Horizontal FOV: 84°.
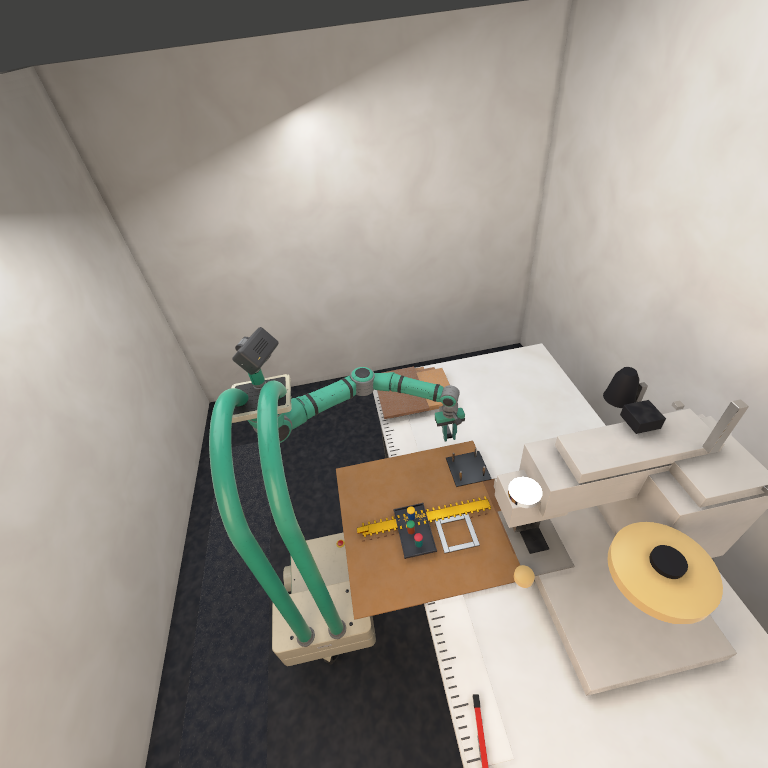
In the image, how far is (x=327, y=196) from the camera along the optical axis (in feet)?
9.019

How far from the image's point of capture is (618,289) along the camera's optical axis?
2.394 metres

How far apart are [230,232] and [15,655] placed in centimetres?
234.4

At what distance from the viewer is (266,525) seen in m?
2.754

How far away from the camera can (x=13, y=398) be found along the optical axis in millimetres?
1584

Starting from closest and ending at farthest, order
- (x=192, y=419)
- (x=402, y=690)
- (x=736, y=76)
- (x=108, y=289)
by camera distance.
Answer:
(x=736, y=76), (x=402, y=690), (x=108, y=289), (x=192, y=419)

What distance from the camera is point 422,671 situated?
6.859ft

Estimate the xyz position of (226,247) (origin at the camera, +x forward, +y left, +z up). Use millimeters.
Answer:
(2845, 1049, 909)

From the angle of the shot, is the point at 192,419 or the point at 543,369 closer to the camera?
the point at 543,369

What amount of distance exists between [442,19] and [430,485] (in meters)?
2.424

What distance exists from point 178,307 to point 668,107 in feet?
9.945

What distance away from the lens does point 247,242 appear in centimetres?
284.9

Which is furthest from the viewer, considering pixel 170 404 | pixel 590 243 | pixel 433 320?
pixel 433 320

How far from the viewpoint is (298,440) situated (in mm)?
3268

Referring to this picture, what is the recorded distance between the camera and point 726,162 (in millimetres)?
1631

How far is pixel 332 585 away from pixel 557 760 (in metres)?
1.086

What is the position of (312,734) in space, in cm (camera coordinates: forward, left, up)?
(195.1, 32.7, -160.1)

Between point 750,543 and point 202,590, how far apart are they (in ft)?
9.075

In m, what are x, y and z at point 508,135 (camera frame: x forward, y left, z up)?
(2.705, -0.788, 1.573)

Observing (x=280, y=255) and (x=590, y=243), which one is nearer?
(x=590, y=243)

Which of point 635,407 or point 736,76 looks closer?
point 635,407

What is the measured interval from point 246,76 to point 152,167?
74.5cm

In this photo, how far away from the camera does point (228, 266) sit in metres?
2.932
